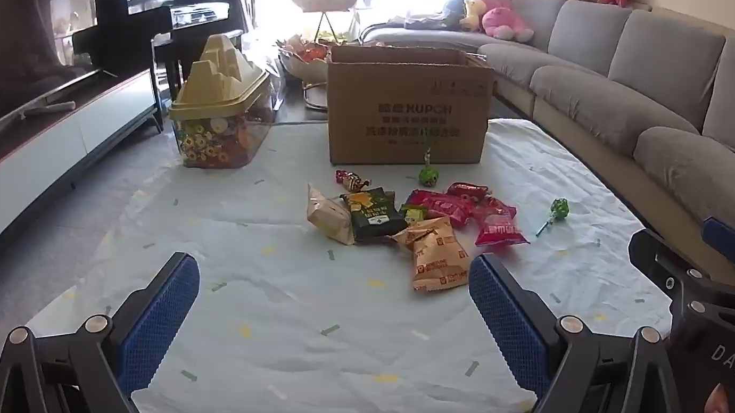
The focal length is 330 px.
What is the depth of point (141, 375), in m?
0.060
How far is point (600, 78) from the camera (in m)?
1.059
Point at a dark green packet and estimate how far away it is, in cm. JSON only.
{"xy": [374, 217], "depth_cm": 33.1}
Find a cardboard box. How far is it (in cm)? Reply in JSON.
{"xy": [395, 101], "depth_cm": 42.7}
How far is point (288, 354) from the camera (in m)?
0.214
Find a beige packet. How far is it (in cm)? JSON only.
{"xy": [327, 214], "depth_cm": 32.2}
